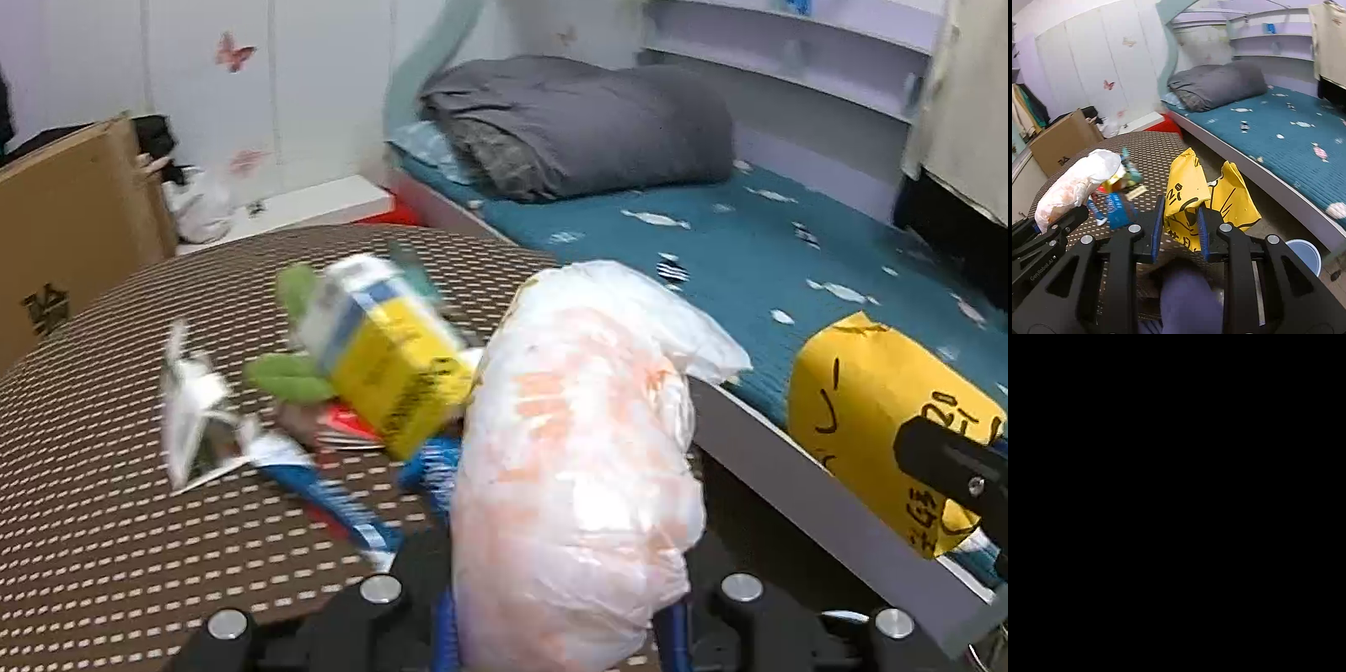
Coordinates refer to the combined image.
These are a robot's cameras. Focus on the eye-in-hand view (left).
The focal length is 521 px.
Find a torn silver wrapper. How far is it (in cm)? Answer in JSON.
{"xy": [193, 402], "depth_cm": 21.7}
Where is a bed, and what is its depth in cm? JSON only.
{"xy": [763, 252], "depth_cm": 116.3}
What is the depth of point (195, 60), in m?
1.02
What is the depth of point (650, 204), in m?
1.35
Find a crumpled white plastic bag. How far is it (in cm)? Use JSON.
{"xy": [577, 470], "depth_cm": 7.7}
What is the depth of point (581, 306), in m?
0.11
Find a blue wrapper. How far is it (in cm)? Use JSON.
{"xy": [334, 502], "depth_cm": 21.4}
